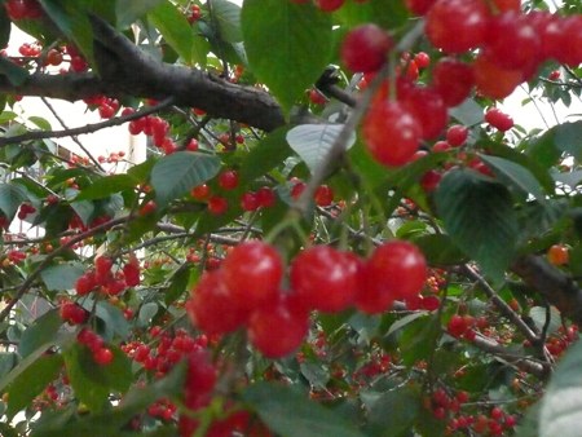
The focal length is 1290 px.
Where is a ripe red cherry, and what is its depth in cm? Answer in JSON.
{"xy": [391, 276], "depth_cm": 35.5}
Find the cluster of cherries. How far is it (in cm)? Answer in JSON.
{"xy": [305, 290], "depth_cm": 34.2}
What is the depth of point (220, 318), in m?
0.339
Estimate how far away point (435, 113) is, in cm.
38.0
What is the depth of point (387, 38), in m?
0.370
